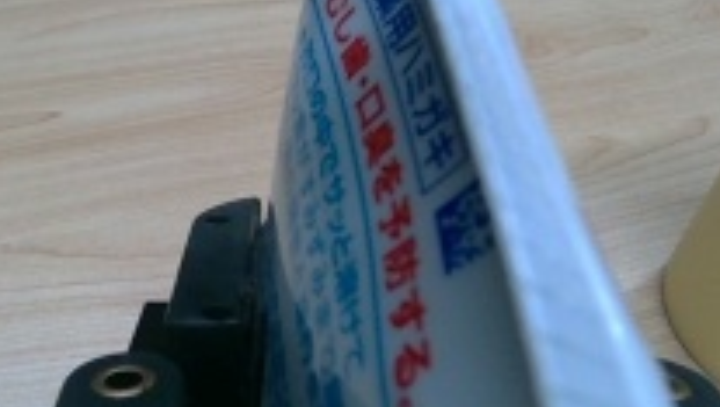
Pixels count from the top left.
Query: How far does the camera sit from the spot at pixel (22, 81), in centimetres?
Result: 27.3
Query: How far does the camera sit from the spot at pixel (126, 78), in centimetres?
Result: 28.4
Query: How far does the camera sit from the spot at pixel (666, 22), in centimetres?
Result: 36.8
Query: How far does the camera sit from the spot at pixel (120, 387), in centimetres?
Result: 7.9
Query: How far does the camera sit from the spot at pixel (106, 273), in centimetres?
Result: 22.7
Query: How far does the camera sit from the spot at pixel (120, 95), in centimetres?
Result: 27.8
